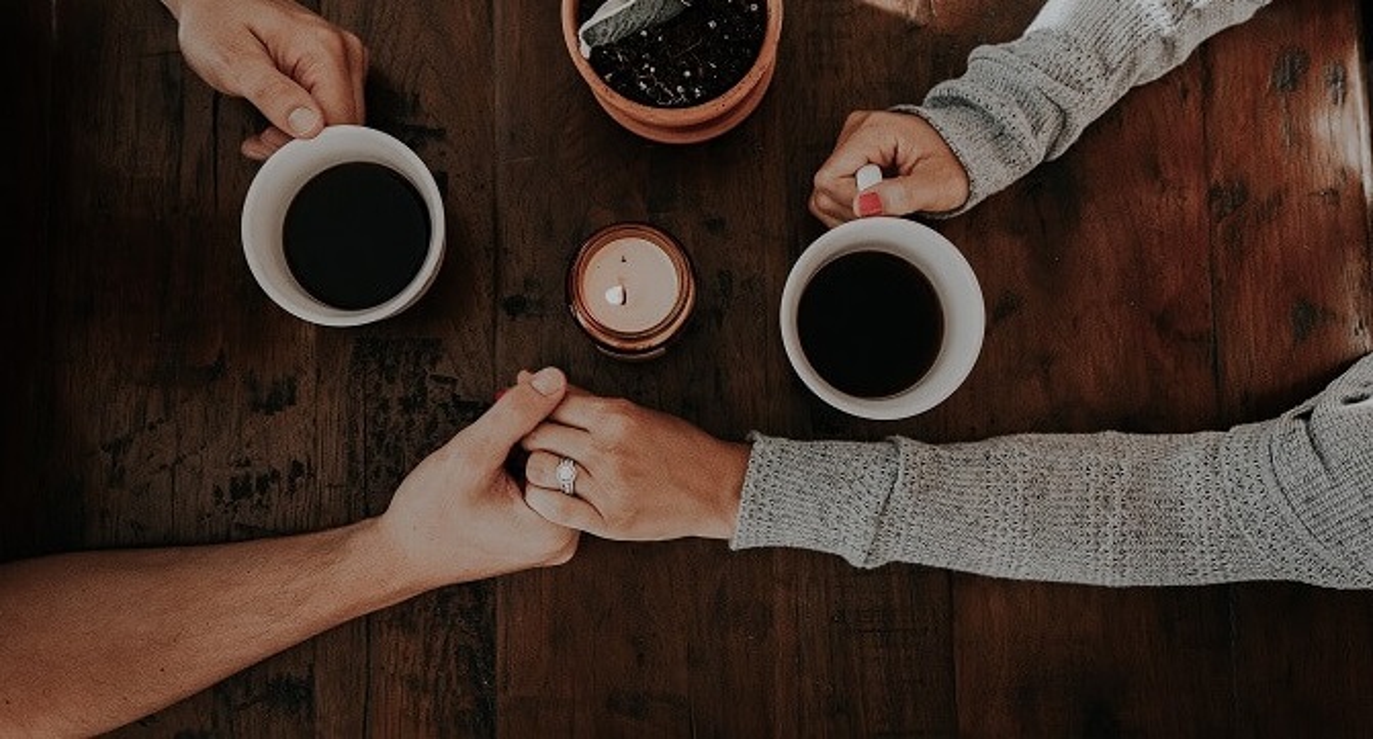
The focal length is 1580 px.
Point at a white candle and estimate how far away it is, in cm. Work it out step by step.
Pixel: (631, 289)
Edges: (623, 224), (639, 357)
Apparent span = sqrt((639 - 623)^2 + (357 - 224)^2) = 134 px
Real span ≈ 6.4 cm
Depth = focal length * real span / apparent span = 1580 * 6.4 / 134 = 75.5 cm
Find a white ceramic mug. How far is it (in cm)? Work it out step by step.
Pixel: (291, 183)
Edges: (254, 277), (414, 154)
Apparent span = sqrt((414 - 254)^2 + (277 - 154)^2) = 202 px
Real span ≈ 9.6 cm
Depth = focal length * real span / apparent span = 1580 * 9.6 / 202 = 75.1 cm
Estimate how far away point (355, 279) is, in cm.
77.0
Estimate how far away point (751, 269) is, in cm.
80.8
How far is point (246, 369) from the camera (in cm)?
81.2
